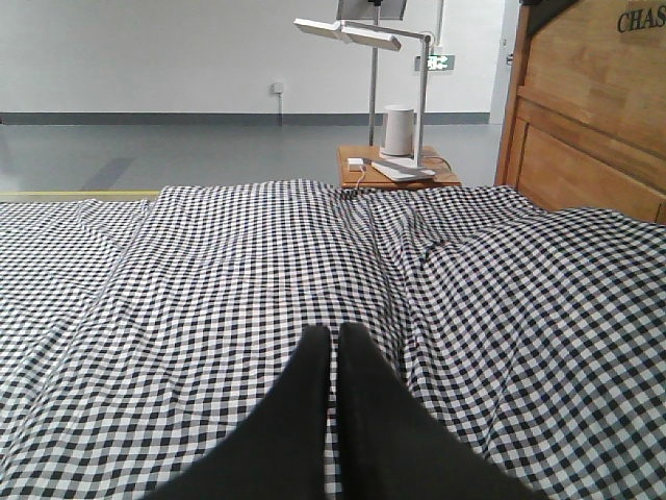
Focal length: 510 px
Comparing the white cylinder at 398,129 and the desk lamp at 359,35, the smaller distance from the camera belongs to the desk lamp.
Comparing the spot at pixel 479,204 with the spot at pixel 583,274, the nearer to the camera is the spot at pixel 583,274.
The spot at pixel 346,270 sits 944mm from the camera.
